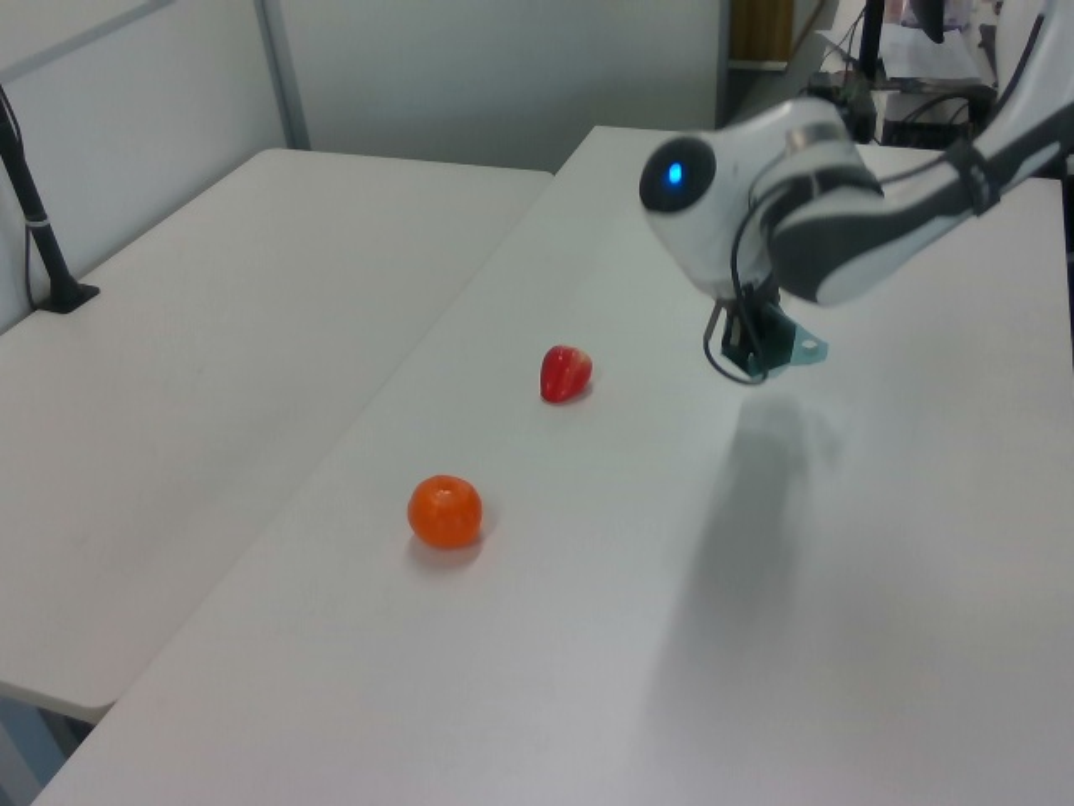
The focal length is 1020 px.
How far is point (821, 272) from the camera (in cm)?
79.6
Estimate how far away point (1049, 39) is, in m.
0.750
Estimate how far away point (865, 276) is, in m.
0.796
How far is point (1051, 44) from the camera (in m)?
0.750
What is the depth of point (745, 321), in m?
1.031
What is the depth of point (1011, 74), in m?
0.767
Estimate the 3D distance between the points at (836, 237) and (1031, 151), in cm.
15.3
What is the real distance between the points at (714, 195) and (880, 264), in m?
0.139
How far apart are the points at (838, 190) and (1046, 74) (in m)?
0.165
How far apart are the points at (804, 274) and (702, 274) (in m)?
0.130
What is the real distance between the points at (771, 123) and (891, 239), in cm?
13.8
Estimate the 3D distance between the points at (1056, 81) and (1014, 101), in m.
0.030
